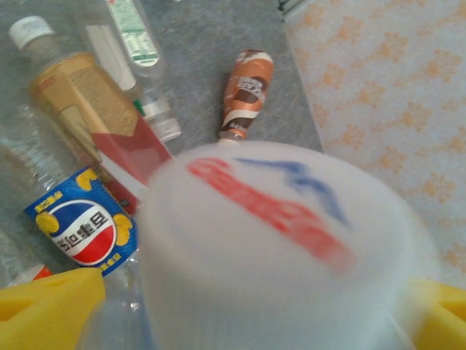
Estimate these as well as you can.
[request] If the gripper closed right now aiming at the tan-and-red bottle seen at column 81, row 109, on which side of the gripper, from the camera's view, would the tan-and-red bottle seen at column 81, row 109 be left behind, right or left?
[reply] left
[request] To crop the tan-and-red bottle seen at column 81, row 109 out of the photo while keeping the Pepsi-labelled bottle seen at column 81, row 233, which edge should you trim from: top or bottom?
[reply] top
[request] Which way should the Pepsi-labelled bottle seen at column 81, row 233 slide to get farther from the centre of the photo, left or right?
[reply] left
